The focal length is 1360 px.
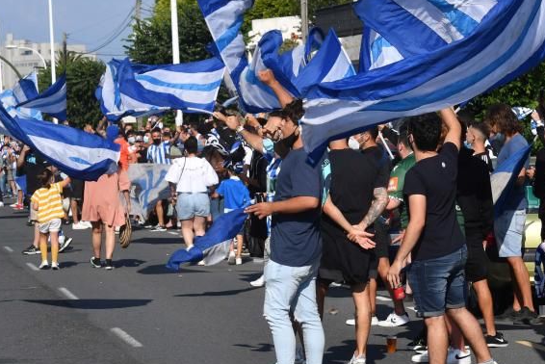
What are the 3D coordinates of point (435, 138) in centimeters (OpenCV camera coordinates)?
(103, -28, 862)

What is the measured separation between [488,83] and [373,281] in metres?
2.69

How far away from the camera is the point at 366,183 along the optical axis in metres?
9.91

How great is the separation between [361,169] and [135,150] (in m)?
17.7

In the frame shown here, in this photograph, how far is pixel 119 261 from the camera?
19257 millimetres

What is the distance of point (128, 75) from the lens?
18.8 meters

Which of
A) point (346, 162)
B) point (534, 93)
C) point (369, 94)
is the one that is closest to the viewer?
point (369, 94)

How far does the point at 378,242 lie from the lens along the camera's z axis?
442 inches

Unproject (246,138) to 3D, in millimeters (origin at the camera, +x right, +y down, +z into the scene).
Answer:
(-199, -328, 10190)

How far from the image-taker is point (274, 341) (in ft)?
28.6

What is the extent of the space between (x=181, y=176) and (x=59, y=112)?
199 cm

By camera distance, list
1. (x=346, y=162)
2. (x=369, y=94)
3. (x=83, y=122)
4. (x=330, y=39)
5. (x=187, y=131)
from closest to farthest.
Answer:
(x=369, y=94)
(x=346, y=162)
(x=330, y=39)
(x=187, y=131)
(x=83, y=122)

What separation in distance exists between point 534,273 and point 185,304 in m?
3.66

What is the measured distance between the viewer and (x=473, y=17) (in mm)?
10696

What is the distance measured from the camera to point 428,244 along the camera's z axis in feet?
28.2

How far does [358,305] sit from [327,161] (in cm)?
171

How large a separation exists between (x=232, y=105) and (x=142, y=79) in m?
12.3

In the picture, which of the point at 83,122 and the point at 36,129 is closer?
the point at 36,129

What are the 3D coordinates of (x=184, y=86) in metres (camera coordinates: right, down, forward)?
(-1.21, -1.32, 18.71)

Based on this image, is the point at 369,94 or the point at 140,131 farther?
the point at 140,131

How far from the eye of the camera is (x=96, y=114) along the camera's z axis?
62237mm

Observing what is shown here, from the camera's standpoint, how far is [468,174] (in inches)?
404

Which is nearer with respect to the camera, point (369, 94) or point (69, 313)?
point (369, 94)
